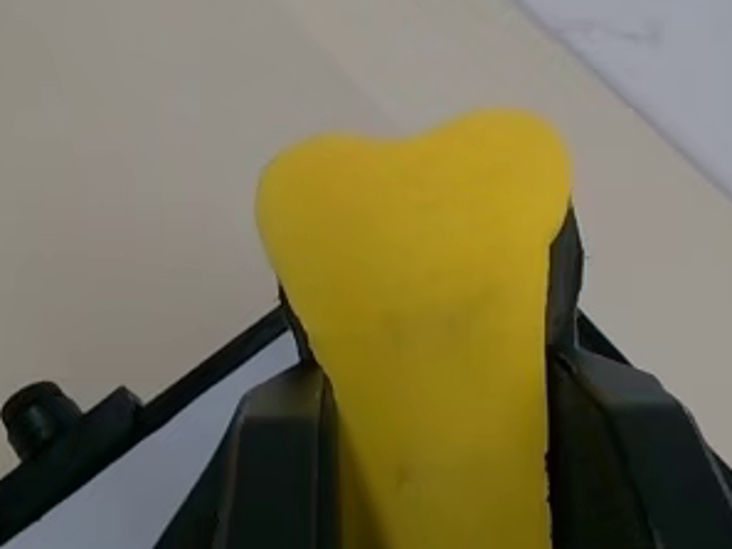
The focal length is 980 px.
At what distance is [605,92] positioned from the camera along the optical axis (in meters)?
0.61

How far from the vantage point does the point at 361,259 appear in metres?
0.09

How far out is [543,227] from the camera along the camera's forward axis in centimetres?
9.4

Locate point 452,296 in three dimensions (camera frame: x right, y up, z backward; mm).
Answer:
(8, -2, -91)

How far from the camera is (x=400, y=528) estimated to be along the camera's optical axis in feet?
0.28

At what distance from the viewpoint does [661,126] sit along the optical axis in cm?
60.0

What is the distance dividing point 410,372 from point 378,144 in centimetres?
2.4

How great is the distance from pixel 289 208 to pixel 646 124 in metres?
0.55

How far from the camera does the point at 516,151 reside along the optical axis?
0.319 feet

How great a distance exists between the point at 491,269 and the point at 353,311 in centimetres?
1.4

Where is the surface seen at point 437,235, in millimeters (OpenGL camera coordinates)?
(7, 4, -93)

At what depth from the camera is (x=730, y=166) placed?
0.57 m

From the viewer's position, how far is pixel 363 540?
0.09 meters

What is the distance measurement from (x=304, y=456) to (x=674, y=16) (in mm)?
564
